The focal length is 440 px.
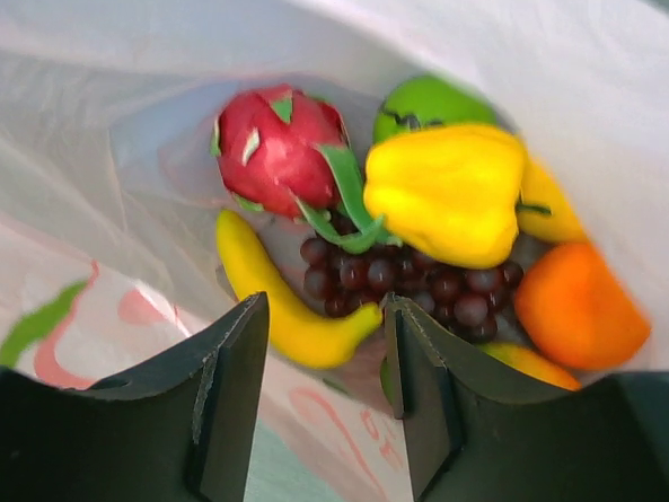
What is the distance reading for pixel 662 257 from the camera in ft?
0.720

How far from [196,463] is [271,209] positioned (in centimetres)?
23.9

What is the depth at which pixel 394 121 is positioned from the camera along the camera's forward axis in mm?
280

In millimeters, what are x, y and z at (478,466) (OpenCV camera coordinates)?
(23, 34, 69)

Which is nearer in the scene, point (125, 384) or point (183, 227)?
point (125, 384)

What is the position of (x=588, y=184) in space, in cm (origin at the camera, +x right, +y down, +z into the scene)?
(13.0, -3.4, 22.5)

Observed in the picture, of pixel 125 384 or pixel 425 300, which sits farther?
pixel 425 300

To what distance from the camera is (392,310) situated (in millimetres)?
131

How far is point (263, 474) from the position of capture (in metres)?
0.319

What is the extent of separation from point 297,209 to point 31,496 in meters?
0.263

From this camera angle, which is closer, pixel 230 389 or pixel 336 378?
pixel 230 389

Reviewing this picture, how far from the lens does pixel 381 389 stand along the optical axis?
1.000 ft

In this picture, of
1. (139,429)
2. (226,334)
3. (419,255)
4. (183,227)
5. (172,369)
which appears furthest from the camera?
(183,227)

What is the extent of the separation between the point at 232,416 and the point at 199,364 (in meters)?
0.023

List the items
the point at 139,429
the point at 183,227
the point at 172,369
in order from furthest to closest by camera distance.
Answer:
the point at 183,227 → the point at 172,369 → the point at 139,429

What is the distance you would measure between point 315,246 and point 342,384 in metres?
0.099

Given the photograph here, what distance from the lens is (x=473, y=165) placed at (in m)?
0.215

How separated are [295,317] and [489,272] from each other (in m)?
0.133

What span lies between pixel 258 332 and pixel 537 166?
0.179 m

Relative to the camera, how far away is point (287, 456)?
0.318m

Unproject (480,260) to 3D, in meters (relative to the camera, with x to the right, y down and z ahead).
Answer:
(0.077, 0.005, 0.235)

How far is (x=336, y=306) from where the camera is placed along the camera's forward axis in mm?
297

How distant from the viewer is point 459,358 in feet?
0.291
